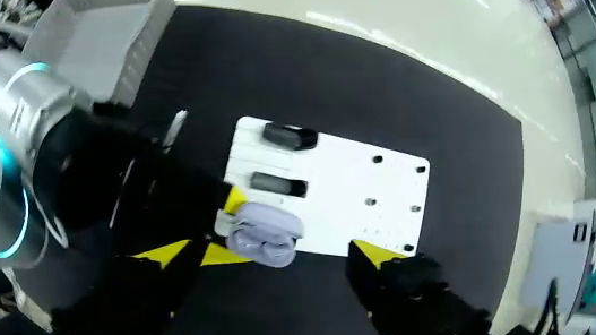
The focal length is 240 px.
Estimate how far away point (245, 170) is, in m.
0.302
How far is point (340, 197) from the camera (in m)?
0.306
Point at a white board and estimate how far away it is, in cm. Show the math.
Location: (344, 178)
Edge pixels: (311, 251), (337, 137)
Size in the image = sqrt((337 - 311)^2 + (251 - 137)^2) = 117 px
Physical size ≈ 15.6 cm
Distance = focal length * physical size / size in the image = 240 * 15.6 / 117 = 32.0 cm
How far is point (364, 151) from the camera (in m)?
0.317
